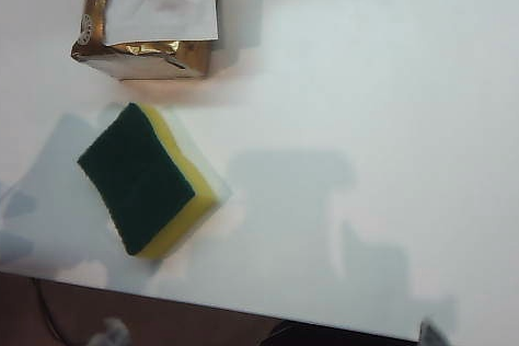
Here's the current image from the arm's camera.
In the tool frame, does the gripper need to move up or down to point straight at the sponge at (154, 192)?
down

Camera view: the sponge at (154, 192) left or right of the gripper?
left

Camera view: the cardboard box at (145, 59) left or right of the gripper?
left

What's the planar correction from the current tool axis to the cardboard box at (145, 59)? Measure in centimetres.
13.3 cm left, 6.8 cm down

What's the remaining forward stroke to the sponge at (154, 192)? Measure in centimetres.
23.0 cm

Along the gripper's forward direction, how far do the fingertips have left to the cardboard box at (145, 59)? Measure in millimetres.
290 mm

